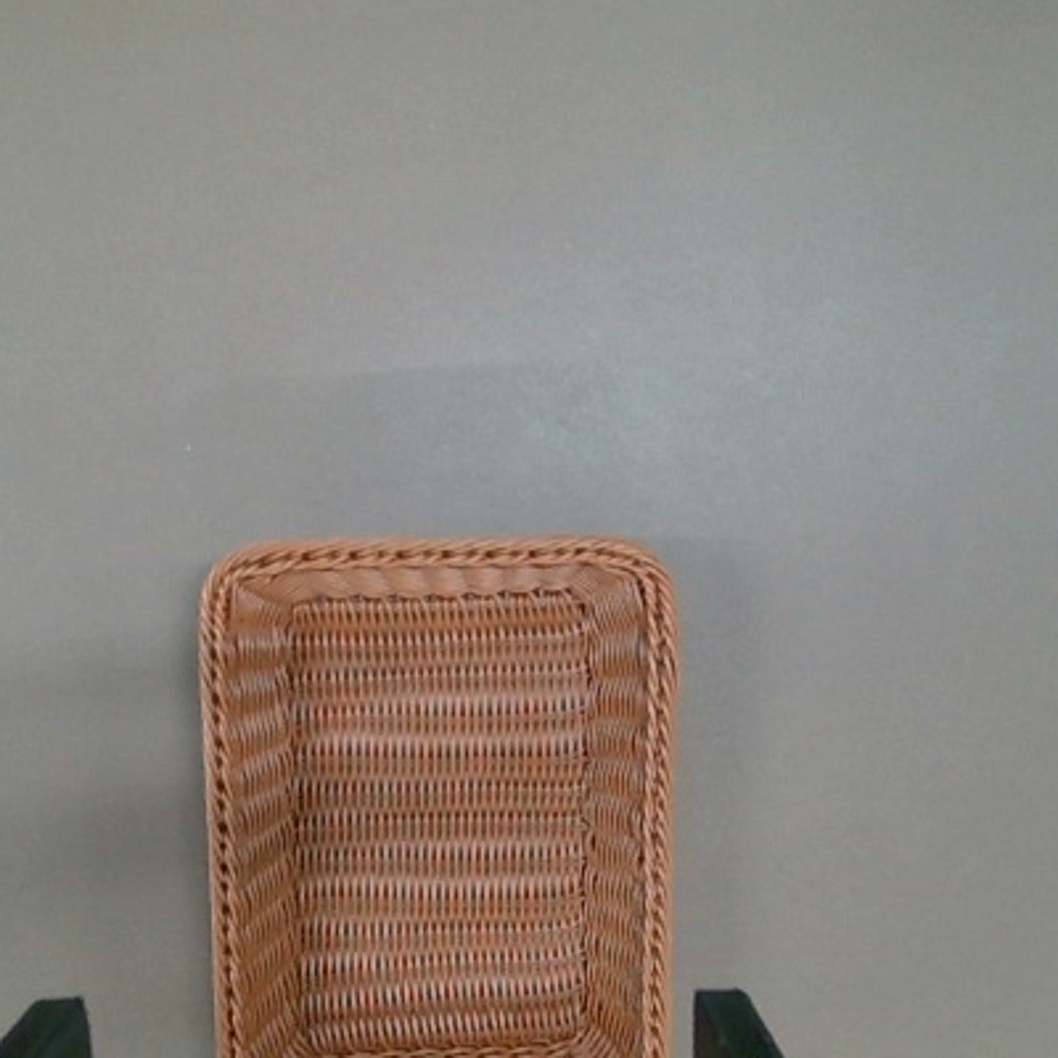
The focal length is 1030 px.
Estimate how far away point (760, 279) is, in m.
0.56
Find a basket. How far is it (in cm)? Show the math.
Position in the image: (257, 874)
Opposite edges: (209, 853), (669, 848)
Size in the image = sqrt((669 - 209)^2 + (853 - 848)^2) = 460 px
Real size: about 24.5 cm
Distance from the camera = focal length * real size / size in the image = 1030 * 24.5 / 460 = 54.9 cm
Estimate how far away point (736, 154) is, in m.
0.55
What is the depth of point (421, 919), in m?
0.60
